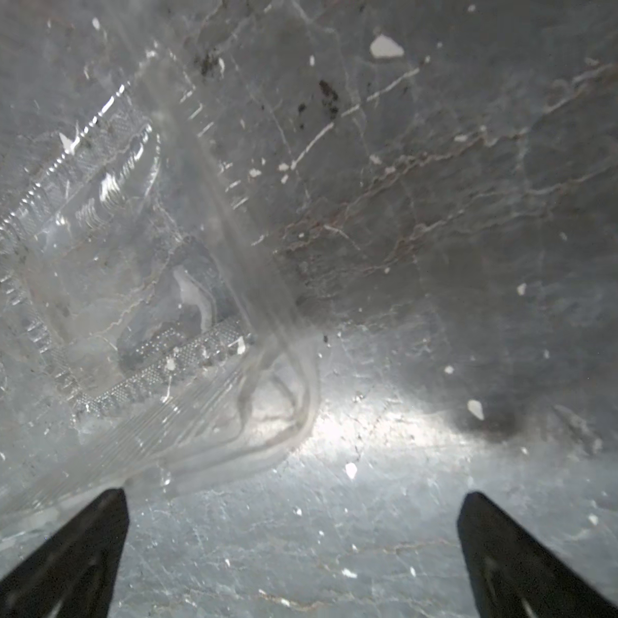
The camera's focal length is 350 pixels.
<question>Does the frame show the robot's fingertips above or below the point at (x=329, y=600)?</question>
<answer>above</answer>
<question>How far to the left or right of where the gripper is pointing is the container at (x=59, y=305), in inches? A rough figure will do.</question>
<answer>left 4 in</answer>
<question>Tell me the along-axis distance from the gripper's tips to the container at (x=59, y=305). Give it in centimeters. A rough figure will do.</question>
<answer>8 cm</answer>
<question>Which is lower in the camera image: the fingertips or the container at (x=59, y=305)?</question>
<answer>the fingertips</answer>
